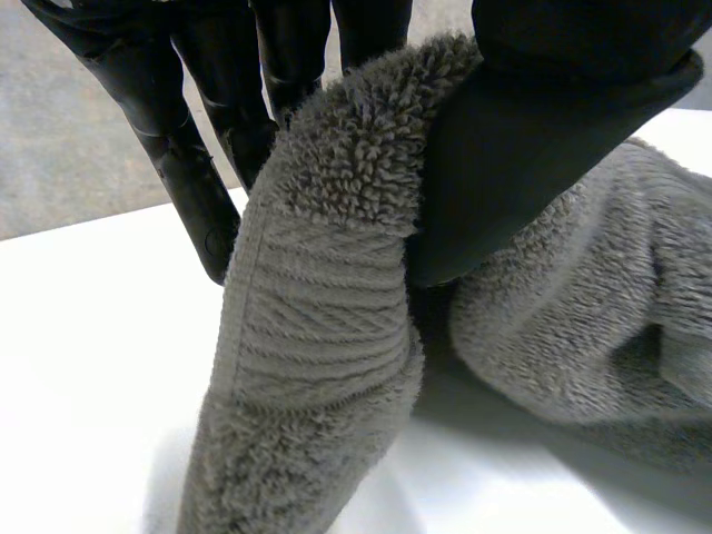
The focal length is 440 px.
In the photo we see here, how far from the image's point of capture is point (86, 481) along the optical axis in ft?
0.728

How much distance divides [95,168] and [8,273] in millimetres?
194

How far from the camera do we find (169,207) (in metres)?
0.636

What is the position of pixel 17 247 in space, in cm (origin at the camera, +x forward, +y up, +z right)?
(56.5, 3.0, -44.4)

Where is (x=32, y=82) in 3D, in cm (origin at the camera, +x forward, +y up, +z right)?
(55.4, 24.1, -41.5)

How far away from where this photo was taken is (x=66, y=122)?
582 mm

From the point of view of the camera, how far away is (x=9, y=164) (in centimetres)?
57.9

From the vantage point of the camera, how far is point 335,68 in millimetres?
673

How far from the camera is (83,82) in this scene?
1.877ft

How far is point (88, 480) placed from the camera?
223mm

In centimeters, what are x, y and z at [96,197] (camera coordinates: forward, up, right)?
(62.8, 10.6, -37.8)

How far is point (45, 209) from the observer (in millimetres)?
612

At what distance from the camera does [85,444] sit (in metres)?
0.243
